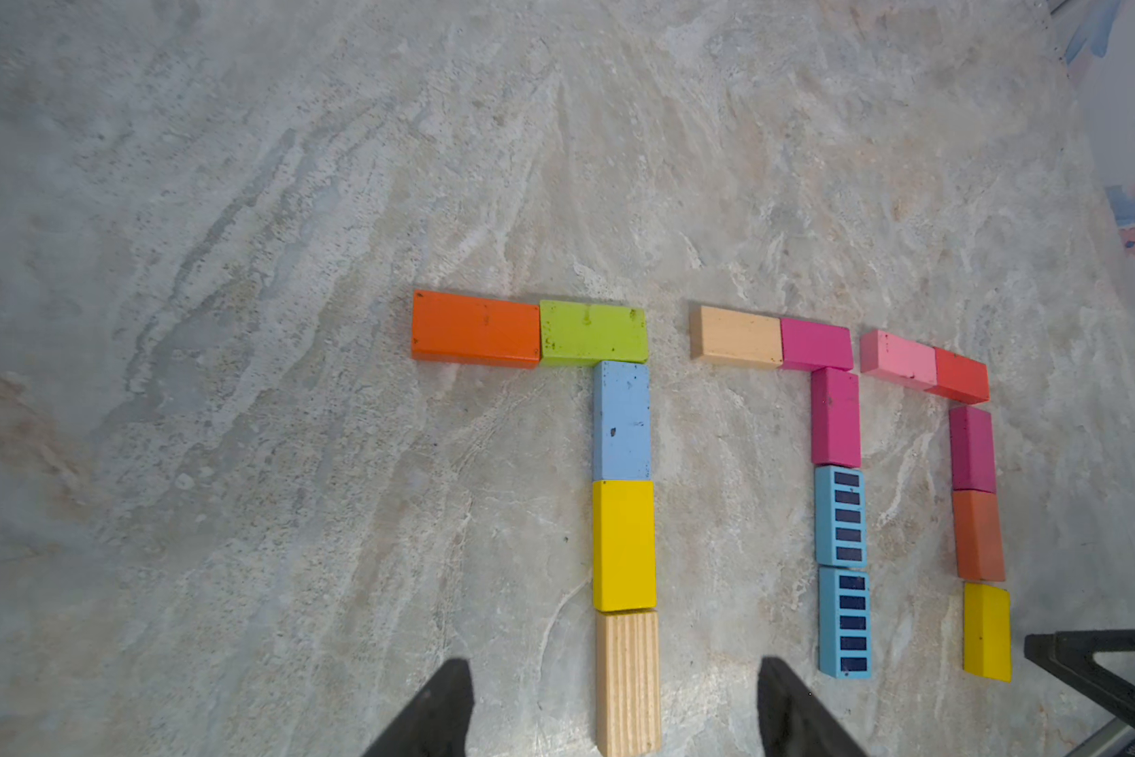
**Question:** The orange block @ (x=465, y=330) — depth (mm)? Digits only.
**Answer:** 224

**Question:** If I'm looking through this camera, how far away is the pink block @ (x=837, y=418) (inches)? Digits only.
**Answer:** 11.8

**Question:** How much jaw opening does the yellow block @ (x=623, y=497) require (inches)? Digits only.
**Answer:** 1.3

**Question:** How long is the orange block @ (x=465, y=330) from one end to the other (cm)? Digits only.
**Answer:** 6.1

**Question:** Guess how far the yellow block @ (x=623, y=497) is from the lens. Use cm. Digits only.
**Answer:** 23.7

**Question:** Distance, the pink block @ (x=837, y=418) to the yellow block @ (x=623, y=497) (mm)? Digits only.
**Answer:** 160

